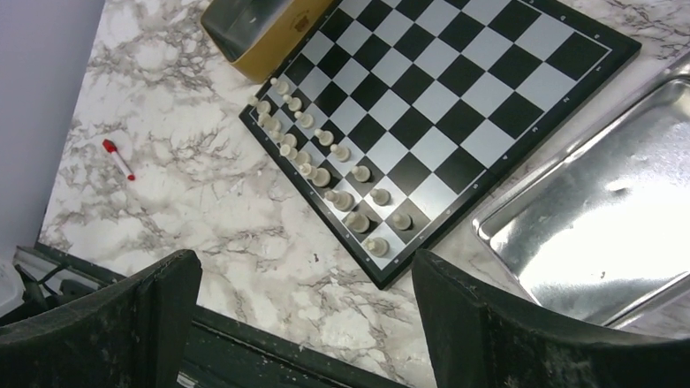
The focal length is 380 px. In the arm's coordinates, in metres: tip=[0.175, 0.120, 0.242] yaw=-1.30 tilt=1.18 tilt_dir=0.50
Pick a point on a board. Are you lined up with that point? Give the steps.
Board: at (438, 79)
Going straight down, the gripper lands at: (438, 285)
Gap right in the picture ≈ 0.021 m
Gap up in the picture ≈ 0.189 m
Picture right, in the arm's axes = (cos(yaw), sin(yaw)) = (cos(-1.30), sin(-1.30)) = (0.267, -0.964)
Picture up, in the arm's axes = (-sin(yaw), cos(yaw)) = (0.964, 0.267)
Move = gap right × picture right + gap up × picture up = 0.021 × (0.267, -0.964) + 0.189 × (0.964, 0.267) = (0.188, 0.030) m
New position = tip + move = (0.175, 0.120) + (0.188, 0.030) = (0.363, 0.150) m
Length of the move = √(0.188² + 0.030²) = 0.190 m
Lined up (within 0.02 m)? 0.190 ≥ 0.02, so no
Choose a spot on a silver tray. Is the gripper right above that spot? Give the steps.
Silver tray: at (584, 231)
Going straight down, the gripper lands at: (438, 285)
Gap right in the picture ≈ 0.116 m
Gap up in the picture ≈ 0.036 m
Picture right, in the arm's axes = (cos(yaw), sin(yaw)) = (cos(-1.30), sin(-1.30)) = (0.267, -0.964)
Picture up, in the arm's axes = (-sin(yaw), cos(yaw)) = (0.964, 0.267)
Move = gap right × picture right + gap up × picture up = 0.116 × (0.267, -0.964) + 0.036 × (0.964, 0.267) = (0.066, -0.102) m
New position = tip + move = (0.175, 0.120) + (0.066, -0.102) = (0.241, 0.018) m
Length of the move = √(0.066² + (-0.102)²) = 0.121 m
Lined up (within 0.02 m)? 0.121 ≥ 0.02, so no
